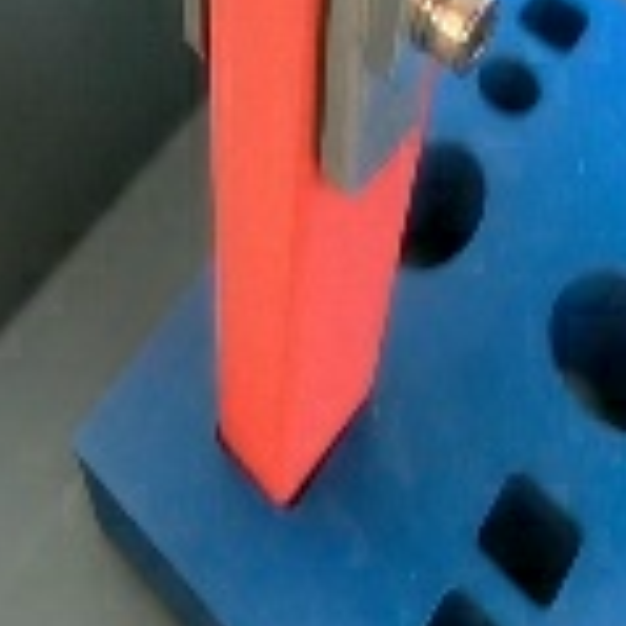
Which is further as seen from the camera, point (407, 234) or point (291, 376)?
point (407, 234)

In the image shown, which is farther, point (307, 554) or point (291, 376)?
point (307, 554)

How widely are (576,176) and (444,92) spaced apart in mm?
49

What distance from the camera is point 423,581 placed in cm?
22.3

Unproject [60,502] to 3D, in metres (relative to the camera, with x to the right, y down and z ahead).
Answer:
(-0.085, 0.048, 0.276)

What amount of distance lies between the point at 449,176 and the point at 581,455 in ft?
0.294

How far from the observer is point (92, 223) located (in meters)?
0.316

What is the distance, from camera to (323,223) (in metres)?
0.163

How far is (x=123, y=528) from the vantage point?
0.245 meters

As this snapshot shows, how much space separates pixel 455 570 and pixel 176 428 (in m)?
0.082

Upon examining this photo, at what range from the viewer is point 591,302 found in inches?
10.84

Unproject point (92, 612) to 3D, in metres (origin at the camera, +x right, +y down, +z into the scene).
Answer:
(-0.071, 0.071, 0.263)

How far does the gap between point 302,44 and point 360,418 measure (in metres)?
0.125

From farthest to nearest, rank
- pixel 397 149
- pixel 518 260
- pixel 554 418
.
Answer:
pixel 518 260 > pixel 554 418 > pixel 397 149

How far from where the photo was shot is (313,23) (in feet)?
0.416

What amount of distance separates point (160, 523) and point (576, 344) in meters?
0.152

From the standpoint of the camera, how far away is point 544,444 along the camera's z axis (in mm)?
241

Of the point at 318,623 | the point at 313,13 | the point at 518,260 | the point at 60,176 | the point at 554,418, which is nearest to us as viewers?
the point at 313,13

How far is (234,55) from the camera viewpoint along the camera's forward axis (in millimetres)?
140

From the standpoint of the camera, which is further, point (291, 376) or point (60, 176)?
point (60, 176)

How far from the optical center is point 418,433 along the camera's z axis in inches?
9.43

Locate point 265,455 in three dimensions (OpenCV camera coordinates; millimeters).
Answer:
(-13, 27, 217)

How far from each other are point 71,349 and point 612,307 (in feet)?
0.618
